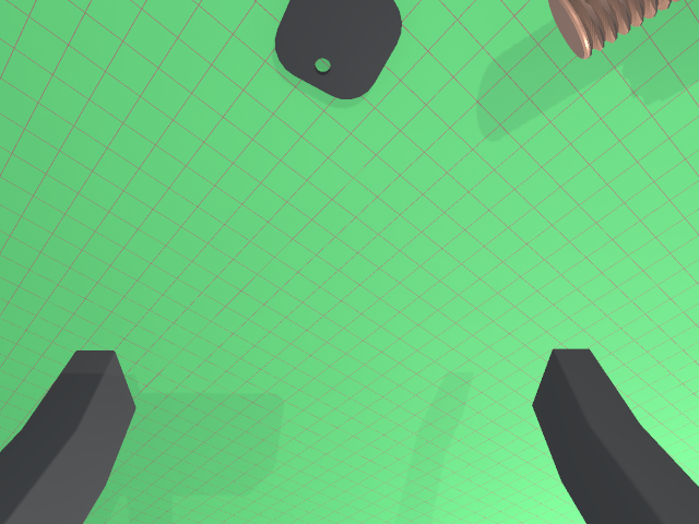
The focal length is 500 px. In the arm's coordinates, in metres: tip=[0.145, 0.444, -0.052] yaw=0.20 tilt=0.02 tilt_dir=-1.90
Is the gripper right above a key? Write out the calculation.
Key: at (340, 42)
Going straight down, the gripper lands at: (337, 276)
Gap right in the picture ~ 0.001 m
Gap up in the picture ~ 0.074 m
Picture right, in the arm's axes = (cos(yaw), sin(yaw)) = (cos(0.20), sin(0.20)) = (0.980, 0.199)
Picture up, in the arm's axes = (-sin(yaw), cos(yaw)) = (-0.199, 0.980)
Move = gap right * picture right + gap up * picture up = 0.001 * (0.980, 0.199) + 0.074 * (-0.199, 0.980) = (-0.014, 0.073) m
New position = tip + move = (0.145, 0.444) + (-0.014, 0.073) = (0.131, 0.517) m
Distance to move = sqrt((-0.014)**2 + 0.073**2) = 0.074 m
Lined up (within 0.02 m)? 0.074 >= 0.02, so no
